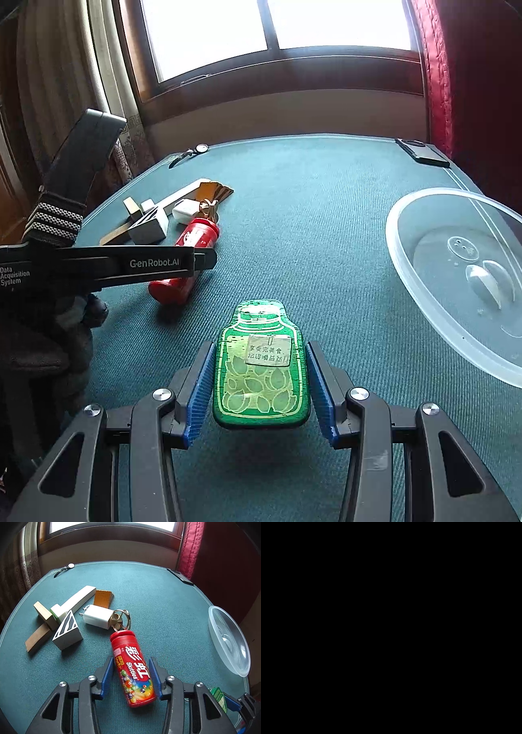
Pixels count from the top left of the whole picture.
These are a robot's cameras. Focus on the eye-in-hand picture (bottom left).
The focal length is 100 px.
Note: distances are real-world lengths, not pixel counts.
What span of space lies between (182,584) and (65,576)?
470mm

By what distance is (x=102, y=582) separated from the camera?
0.25 meters

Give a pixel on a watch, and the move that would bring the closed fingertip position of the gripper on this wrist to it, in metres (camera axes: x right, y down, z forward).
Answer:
(65, 569), offset (-0.291, -0.315, 0.179)

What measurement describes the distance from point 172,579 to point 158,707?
1.381ft

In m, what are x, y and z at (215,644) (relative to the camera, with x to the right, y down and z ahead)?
(0.185, 0.026, 0.162)

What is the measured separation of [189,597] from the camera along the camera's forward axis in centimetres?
27.9

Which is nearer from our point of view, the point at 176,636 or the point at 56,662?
the point at 56,662

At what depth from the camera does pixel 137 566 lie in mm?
379

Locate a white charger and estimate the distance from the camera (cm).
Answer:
[97, 618], 14.1 cm

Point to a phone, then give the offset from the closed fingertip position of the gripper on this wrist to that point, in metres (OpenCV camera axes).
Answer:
[181, 577], offset (0.238, -0.294, 0.246)

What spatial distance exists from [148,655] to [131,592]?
0.529ft

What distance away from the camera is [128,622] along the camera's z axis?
0.464ft

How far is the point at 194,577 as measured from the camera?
16.01 inches

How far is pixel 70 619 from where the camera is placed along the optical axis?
0.401ft

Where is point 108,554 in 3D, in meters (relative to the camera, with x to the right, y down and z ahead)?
(-0.145, -0.500, 0.489)

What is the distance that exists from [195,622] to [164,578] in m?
0.23

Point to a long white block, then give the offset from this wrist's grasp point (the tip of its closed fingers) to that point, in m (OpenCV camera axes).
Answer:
[78, 600], offset (-0.101, -0.097, 0.037)

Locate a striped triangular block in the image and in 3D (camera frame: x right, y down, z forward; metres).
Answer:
[66,633], at (-0.082, 0.001, 0.111)

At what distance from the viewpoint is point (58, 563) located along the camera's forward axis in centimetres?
44.4

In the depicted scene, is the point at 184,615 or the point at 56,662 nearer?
the point at 56,662

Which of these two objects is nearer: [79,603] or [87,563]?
[79,603]

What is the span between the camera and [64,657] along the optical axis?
0.12m
